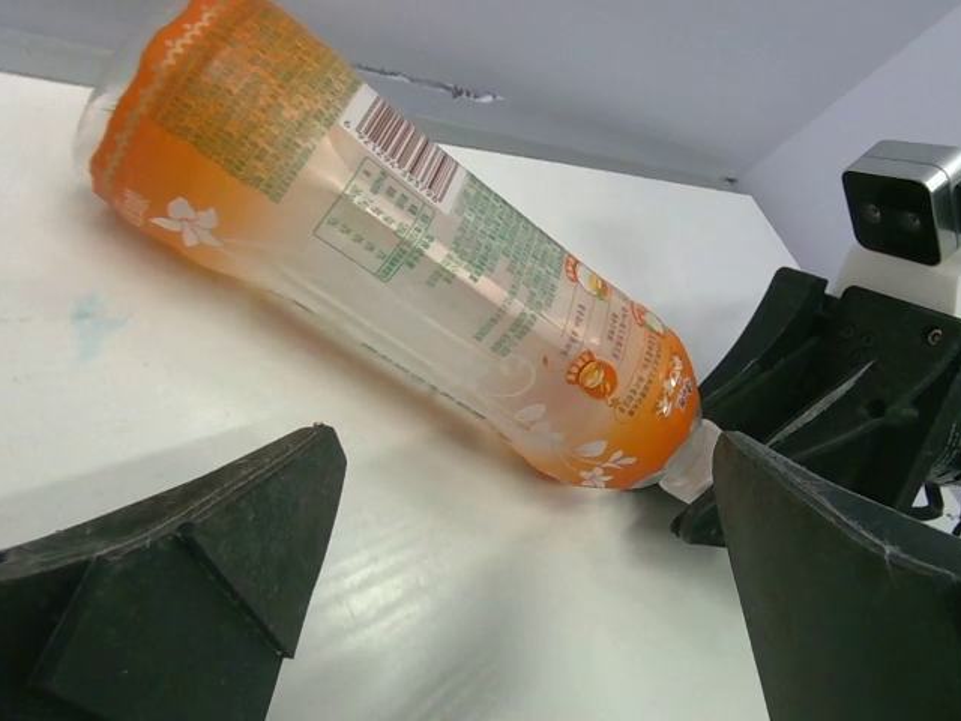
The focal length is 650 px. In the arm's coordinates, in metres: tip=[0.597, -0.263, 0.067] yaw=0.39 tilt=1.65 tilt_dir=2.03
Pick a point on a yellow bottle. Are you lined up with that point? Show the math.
Yellow bottle: pixel (247, 150)
Where the gripper would land, going straight down: (397, 533)
Gap right in the picture ≈ -0.080 m
Gap up in the picture ≈ 0.040 m
Picture right, in the arm's axes = (cos(yaw), sin(yaw)) = (cos(0.39), sin(0.39)) = (0.925, 0.380)
Picture up, in the arm's axes = (-sin(yaw), cos(yaw)) = (-0.380, 0.925)
Move = gap right × picture right + gap up × picture up = -0.080 × (0.925, 0.380) + 0.040 × (-0.380, 0.925) = (-0.089, 0.007) m
New position = tip + move = (0.597, -0.263) + (-0.089, 0.007) = (0.508, -0.256) m
Length of the move = √((-0.089)² + 0.007²) = 0.089 m
Lined up (within 0.02 m)? 0.089 ≥ 0.02, so no
